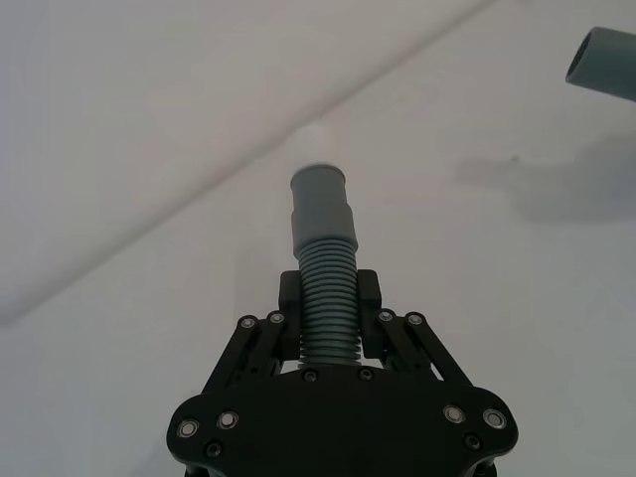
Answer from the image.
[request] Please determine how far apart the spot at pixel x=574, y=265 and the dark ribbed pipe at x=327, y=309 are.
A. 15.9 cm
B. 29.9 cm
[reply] A.
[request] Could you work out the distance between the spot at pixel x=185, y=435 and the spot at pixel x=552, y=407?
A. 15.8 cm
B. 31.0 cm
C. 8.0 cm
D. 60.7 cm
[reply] A.
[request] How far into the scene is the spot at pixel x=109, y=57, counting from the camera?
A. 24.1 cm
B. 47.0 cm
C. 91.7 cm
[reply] A.
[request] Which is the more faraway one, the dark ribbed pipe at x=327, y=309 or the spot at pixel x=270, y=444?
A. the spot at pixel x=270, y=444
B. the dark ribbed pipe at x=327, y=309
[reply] B.
